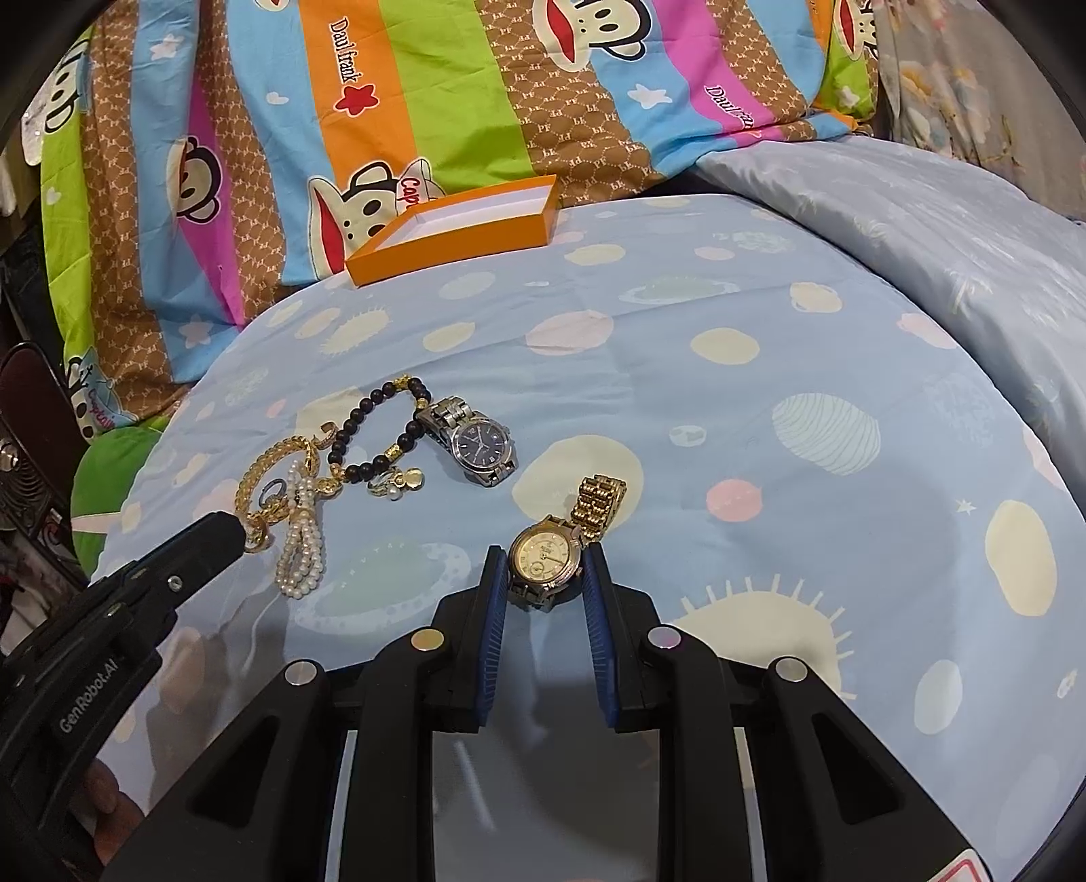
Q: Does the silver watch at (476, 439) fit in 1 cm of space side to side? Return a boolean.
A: false
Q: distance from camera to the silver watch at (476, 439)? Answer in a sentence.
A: From the lens, the silver watch at (476, 439) is about 16.5 cm away.
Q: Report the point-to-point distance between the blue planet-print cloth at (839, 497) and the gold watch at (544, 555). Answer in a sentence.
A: Taking depth into account, the blue planet-print cloth at (839, 497) and the gold watch at (544, 555) are 10.6 cm apart.
